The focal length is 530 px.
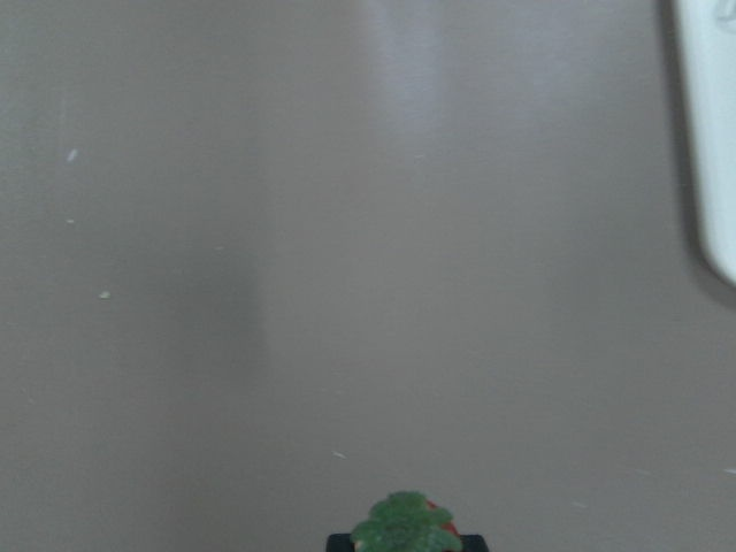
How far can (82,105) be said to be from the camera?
0.298m

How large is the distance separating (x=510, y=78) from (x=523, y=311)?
0.134 meters

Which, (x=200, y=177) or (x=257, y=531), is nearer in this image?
(x=257, y=531)

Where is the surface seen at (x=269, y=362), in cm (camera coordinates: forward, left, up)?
(28.2, 5.2, -4.4)

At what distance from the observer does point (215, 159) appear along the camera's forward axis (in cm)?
29.6

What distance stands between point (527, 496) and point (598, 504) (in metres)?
0.038

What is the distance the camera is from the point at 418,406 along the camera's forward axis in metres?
0.281

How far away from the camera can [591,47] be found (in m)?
0.314

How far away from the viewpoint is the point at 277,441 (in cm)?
27.6

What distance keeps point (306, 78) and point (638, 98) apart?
7.59 inches

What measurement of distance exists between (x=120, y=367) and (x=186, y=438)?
51mm

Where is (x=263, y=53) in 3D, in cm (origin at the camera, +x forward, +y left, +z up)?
(30.6, 6.0, 12.9)

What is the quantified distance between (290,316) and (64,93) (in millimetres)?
179

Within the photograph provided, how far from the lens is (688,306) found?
0.967 ft

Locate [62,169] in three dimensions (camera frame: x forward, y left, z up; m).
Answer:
(0.292, 0.167, 0.060)

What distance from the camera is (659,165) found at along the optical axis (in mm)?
305

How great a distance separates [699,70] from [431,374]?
0.238 m

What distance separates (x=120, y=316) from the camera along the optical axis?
0.925ft

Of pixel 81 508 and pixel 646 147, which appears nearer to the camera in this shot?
pixel 81 508

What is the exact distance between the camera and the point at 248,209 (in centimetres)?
29.3

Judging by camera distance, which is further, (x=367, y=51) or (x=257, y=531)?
(x=367, y=51)
